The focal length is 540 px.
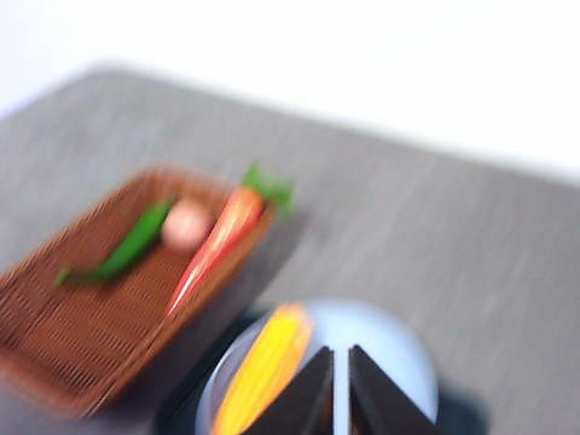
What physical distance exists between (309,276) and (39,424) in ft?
0.969

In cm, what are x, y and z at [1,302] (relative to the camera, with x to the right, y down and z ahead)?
(-27.3, 8.2, 54.7)

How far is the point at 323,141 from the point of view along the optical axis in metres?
0.833

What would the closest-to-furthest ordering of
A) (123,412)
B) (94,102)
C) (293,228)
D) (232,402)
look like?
(232,402)
(123,412)
(293,228)
(94,102)

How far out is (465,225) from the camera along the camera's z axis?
0.668m

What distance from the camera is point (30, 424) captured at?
0.503 m

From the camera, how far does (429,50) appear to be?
721 millimetres

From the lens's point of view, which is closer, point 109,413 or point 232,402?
point 232,402

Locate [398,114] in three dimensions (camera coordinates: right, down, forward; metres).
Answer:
(0.162, -0.155, 0.808)

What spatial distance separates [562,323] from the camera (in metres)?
0.541

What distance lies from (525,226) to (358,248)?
0.212m

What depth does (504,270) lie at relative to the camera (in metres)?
0.604

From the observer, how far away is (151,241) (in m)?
0.638

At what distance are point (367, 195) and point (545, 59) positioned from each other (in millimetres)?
275

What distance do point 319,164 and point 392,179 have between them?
108 millimetres

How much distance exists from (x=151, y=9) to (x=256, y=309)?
59.4 centimetres

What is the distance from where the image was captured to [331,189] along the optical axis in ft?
2.442

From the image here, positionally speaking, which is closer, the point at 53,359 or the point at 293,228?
the point at 53,359

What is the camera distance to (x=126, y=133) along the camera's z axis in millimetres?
885

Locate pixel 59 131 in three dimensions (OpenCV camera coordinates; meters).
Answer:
(-0.361, -0.136, 0.904)

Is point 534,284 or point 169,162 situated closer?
point 534,284

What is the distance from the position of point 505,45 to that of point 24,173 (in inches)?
26.69

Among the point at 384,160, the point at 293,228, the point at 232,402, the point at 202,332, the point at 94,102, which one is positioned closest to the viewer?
the point at 232,402
